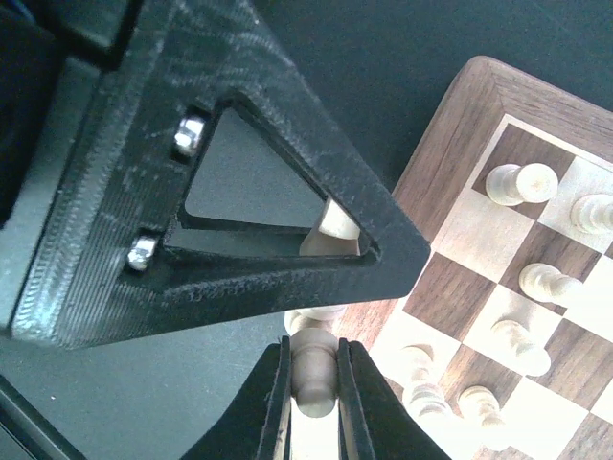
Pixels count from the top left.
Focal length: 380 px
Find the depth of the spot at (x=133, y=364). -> Approx. 0.214 m
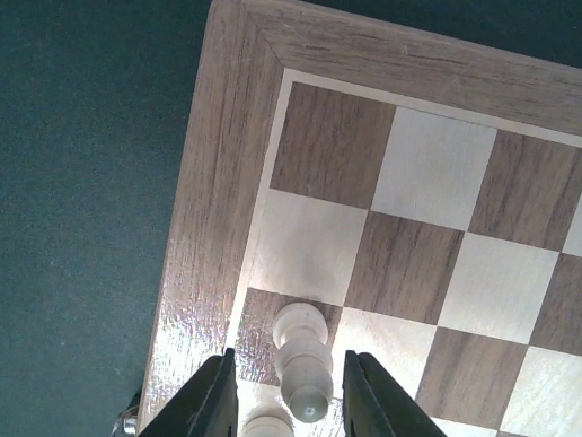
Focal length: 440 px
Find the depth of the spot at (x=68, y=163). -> Approx. 0.150 m
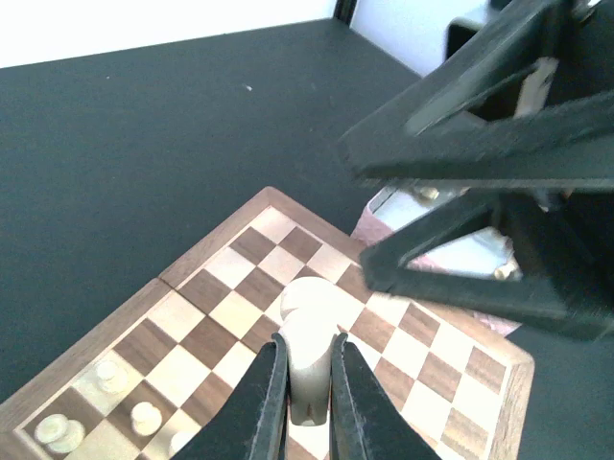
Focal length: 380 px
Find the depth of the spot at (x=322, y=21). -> Approx. 0.715 m
